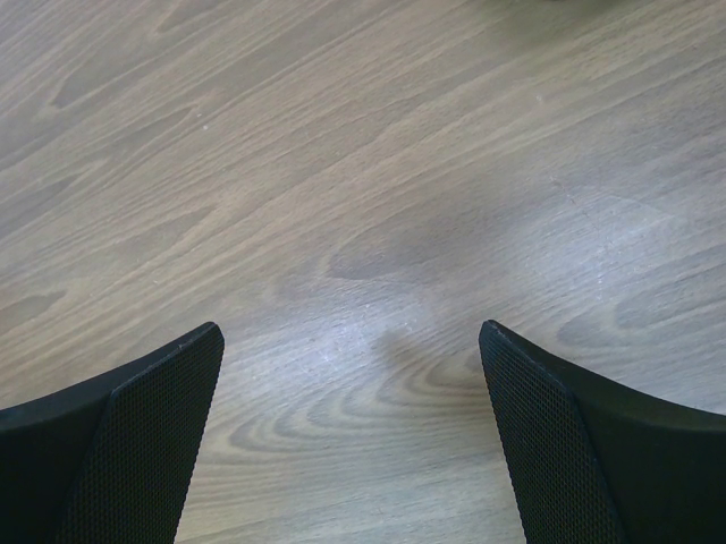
Prompt: If you measured from the camera, would the spot at pixel (255, 79) or the spot at pixel (120, 520) be closer?
Response: spot at pixel (120, 520)

Prompt: Which is farther from the spot the photo was taken from, the spot at pixel (433, 36) or the spot at pixel (61, 503)?
Response: spot at pixel (433, 36)

Prompt: closer to camera: the spot at pixel (507, 39) or the spot at pixel (26, 521)?
Response: spot at pixel (26, 521)

